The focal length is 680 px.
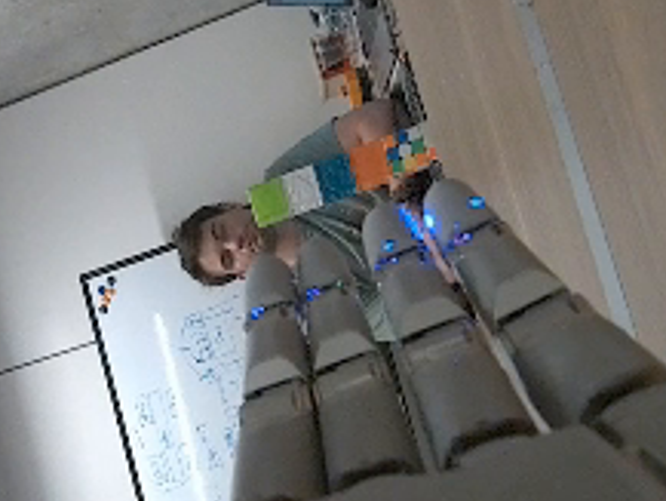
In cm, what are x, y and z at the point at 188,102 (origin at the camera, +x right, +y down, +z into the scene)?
(-52.2, -47.8, 238.4)

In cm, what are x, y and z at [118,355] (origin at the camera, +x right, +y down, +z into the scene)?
(-69.3, 30.7, 208.4)

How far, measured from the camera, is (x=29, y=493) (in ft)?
7.225

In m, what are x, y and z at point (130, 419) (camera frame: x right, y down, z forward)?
(-0.647, 0.494, 2.064)

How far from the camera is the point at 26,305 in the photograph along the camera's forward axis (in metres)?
2.271

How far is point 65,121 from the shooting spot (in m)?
2.351

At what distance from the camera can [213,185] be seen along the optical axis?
7.717 ft

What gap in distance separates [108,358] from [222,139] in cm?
80.0

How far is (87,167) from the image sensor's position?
92.14 inches

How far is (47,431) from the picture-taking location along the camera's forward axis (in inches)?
87.92

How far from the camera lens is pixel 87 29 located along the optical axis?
2102mm

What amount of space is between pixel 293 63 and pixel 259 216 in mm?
1444

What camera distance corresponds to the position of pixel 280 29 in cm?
244.2

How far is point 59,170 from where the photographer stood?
2.330m
